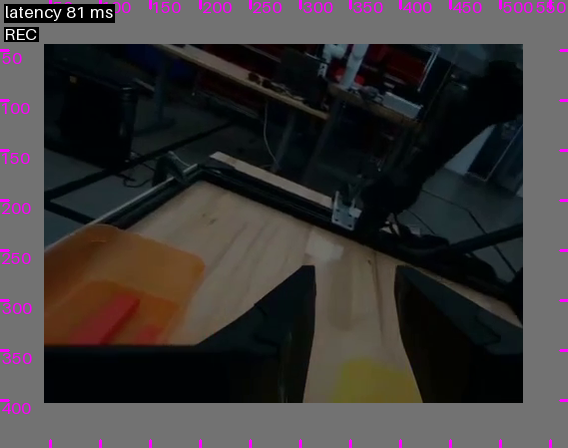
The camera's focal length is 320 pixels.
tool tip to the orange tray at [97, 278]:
36.4 cm
